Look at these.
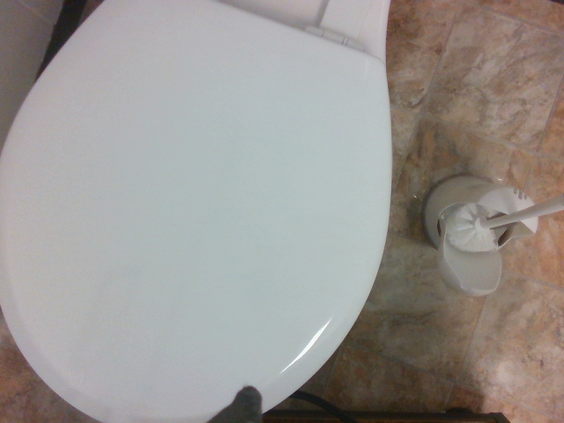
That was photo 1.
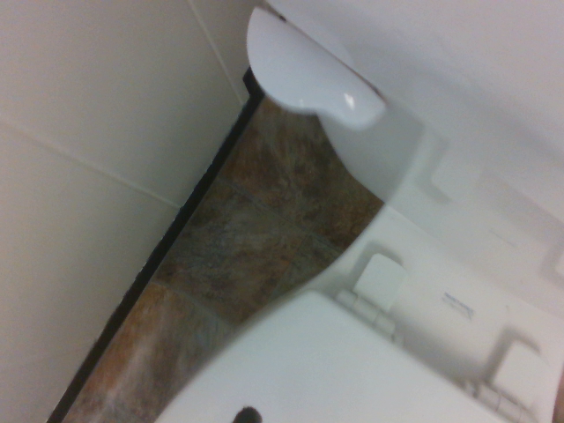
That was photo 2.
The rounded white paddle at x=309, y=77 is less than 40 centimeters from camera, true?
Yes
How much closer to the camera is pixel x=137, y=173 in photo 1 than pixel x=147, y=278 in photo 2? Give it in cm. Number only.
35.7
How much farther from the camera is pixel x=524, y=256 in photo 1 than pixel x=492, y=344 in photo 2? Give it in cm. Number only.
41.2
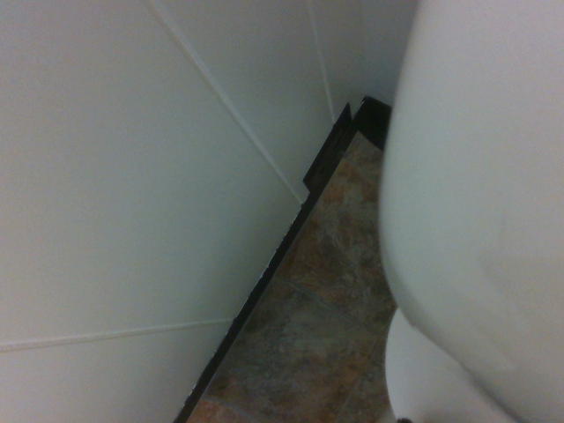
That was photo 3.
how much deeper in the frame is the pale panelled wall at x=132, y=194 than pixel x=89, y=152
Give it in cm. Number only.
5.0
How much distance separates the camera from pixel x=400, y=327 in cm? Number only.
14.0
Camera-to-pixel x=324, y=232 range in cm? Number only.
72.6
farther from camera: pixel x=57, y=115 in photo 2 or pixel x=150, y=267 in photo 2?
pixel x=150, y=267 in photo 2
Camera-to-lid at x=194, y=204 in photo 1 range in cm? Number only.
42.5
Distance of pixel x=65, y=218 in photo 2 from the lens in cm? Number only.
50.8
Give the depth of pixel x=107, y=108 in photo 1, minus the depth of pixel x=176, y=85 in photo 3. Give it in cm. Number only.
14.4
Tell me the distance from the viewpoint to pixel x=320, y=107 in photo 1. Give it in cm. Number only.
43.1
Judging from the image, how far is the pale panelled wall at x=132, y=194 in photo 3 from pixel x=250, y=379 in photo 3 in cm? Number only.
47.0
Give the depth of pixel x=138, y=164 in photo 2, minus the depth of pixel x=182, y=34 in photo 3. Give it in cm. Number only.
29.5
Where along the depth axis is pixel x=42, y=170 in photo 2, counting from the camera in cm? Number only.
44.0
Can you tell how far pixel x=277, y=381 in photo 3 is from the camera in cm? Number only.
71.4
